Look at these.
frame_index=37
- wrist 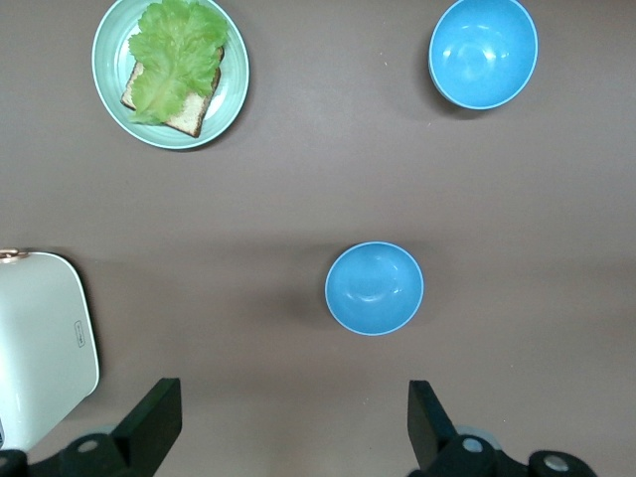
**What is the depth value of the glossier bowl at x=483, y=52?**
50.6 centimetres

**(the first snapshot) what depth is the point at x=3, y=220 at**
54.3 centimetres

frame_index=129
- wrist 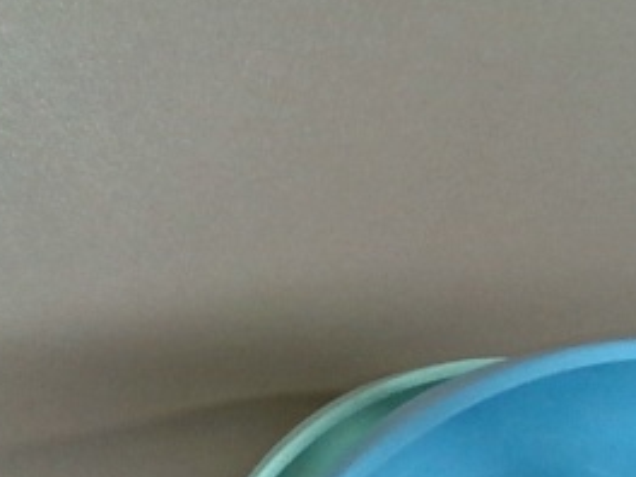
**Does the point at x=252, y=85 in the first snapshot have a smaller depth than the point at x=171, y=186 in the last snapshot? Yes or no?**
no

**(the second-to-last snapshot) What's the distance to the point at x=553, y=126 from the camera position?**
53.2 centimetres

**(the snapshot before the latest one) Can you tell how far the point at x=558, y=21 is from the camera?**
50.5 centimetres

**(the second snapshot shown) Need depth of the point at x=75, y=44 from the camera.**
22.6 centimetres

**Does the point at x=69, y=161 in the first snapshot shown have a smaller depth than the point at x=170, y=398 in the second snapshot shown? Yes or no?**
no

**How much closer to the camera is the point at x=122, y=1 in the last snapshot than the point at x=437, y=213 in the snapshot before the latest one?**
32.5 centimetres

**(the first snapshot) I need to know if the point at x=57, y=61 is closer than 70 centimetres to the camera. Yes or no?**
yes

